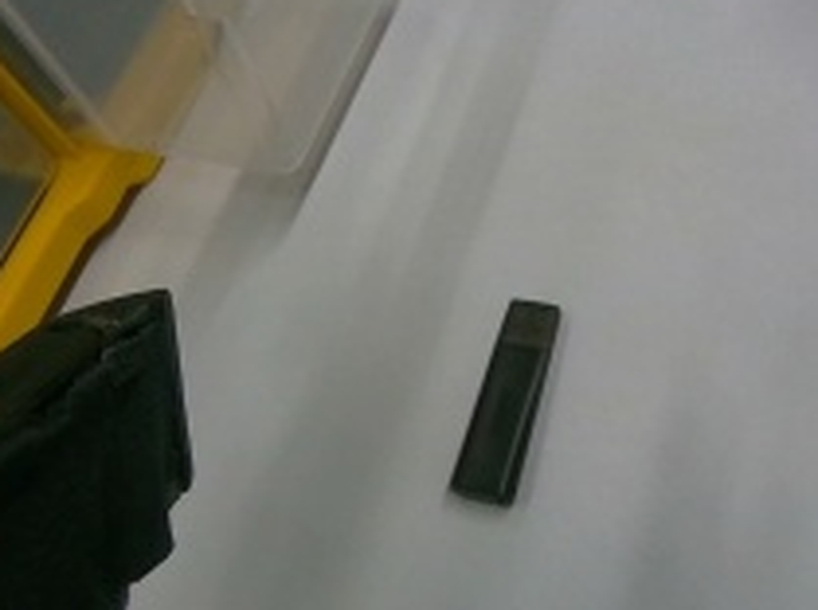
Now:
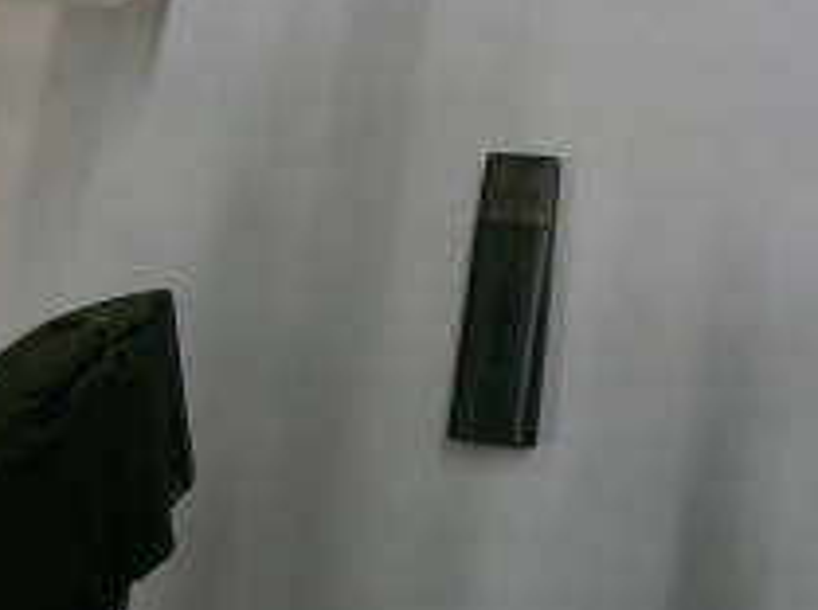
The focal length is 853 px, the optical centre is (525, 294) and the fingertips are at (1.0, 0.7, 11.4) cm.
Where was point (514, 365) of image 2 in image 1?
[507, 440]
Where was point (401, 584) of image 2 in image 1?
[391, 602]
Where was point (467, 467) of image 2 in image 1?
[459, 518]
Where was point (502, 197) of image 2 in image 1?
[517, 328]
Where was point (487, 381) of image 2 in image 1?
[485, 448]
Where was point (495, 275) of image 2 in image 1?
[502, 378]
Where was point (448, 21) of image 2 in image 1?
[499, 217]
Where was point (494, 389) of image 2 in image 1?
[489, 453]
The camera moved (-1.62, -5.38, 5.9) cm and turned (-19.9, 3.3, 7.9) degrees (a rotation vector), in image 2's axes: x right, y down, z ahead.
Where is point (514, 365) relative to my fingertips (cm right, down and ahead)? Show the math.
In image 1: (507, 440)
Lens distortion: small
Without the rotation = (507, 440) rotated by (19.9, -3.3, -7.9) degrees = (457, 146)
Disparity in y = 146 − 365 = -219 px
Pixels from centre = 146 − 294 = -148 px
Depth = (focal length × move down − pixels from centre × move ahead) / disparity = (853 × (-5.38) − (-148) × 5.9) / (-219) = (-4589.14 − (-873.2)) / (-219) = -3715.94 / (-219) = 17.0 cm
Right of the camera = (x − centre x) × depth / focal length = (514 − 525) × 17.0 / 853 = -0.2 cm
Down from the camera = (y − centre y) × depth / focal length = (365 − 294) × 17.0 / 853 = 1.4 cm
Offset = (right, down, depth) − fingertips = (-0.2, 1.4, 17.0) − (1.0, 0.7, 11.4) = (-1.2, 0.7, 5.6) cm
Between the fingers? no
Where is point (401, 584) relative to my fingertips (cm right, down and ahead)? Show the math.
In image 1: (391, 602)
Lens distortion: small
Without the rotation = (391, 602) rotated by (19.9, -3.3, -7.9) degrees = (372, 313)
Disparity in y = 313 − 584 = -271 px
Pixels from centre = 313 − 294 = 19 px
Depth = (focal length × move down − pixels from centre × move ahead) / disparity = (853 × (-5.38) − 19 × 5.9) / (-271) = (-4589.14 − 112.1) / (-271) = -4701.24 / (-271) = 17.3 cm
Right of the camera = (x − centre x) × depth / focal length = (401 − 525) × 17.3 / 853 = -2.5 cm
Down from the camera = (y − centre y) × depth / focal length = (584 − 294) × 17.3 / 853 = 5.9 cm
Offset = (right, down, depth) − fingertips = (-2.5, 5.9, 17.3) − (1.0, 0.7, 11.4) = (-3.5, 5.2, 5.9) cm
Between the fingers? no
